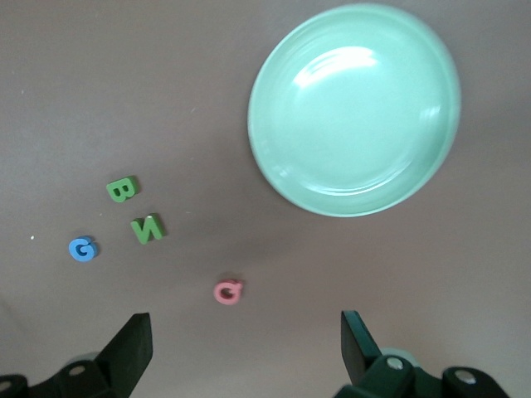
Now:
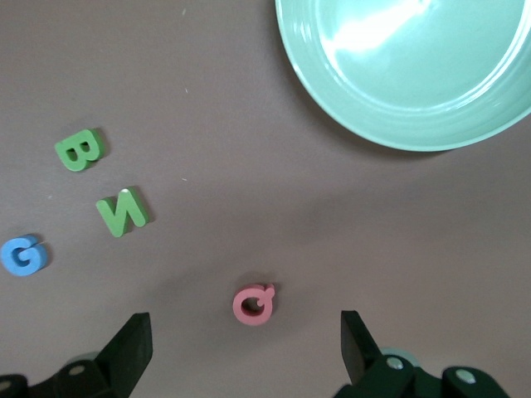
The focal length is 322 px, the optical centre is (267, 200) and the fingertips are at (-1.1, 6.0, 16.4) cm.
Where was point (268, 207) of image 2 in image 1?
[240, 235]
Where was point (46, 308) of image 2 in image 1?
[95, 282]
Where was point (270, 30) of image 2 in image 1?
[244, 137]
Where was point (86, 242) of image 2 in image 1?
[123, 245]
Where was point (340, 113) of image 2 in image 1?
[284, 188]
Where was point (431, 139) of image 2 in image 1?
[337, 209]
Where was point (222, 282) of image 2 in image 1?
[209, 276]
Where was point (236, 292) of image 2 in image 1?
[217, 284]
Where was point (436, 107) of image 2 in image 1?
[343, 190]
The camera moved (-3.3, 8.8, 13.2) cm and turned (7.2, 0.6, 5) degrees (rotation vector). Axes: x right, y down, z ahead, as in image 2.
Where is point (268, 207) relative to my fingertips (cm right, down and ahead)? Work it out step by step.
Match in image 1: (240, 235)
Lens distortion: small
With the camera's turn undone = (240, 235) rotated by (-7.2, -0.6, -5) degrees = (241, 279)
Disparity in y = 279 - 207 = 72 px
Pixels from centre = 279 - 200 = 79 px
Depth = (focal length * move down - pixels from centre * move ahead) / disparity = (322 * 8.8 - 79 * 13.2) / 72 = (2833.6 - 1042.8) / 72 = 1790.8 / 72 = 24.9 cm
Right of the camera = (x - centre x) * depth / focal length = (268 - 267) * 24.9 / 322 = 0.1 cm
Down from the camera = (y - centre y) * depth / focal length = (207 - 200) * 24.9 / 322 = 0.5 cm
From the fingertips = (right, down, depth) - fingertips = (0.1, 0.5, 24.9) - (-1.1, 6.0, 16.4) = (1.2, -5.5, 8.5) cm
Would the fingertips close on that exact spot? no
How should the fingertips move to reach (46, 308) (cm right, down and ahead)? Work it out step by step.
Match in image 1: (95, 282)
Lens distortion: small
With the camera's turn undone = (95, 282) rotated by (-7.2, -0.6, -5) degrees = (93, 343)
Disparity in x = 93 - 46 = 47 px
Pixels from centre = 93 - 267 = -174 px
Depth = (focal length * move right - pixels from centre * move ahead) / disparity = (322 * (-3.3) - (-174) * 13.2) / 47 = (-1062.6 - (-2296.8)) / 47 = 1234.2 / 47 = 26.3 cm
Right of the camera: about -18.2 cm
Down from the camera: about 9.0 cm
From the fingertips = (right, down, depth) - fingertips = (-18.2, 9.0, 26.3) - (-1.1, 6.0, 16.4) = (-17.1, 3.0, 9.9) cm
Would the fingertips close on that exact spot? no
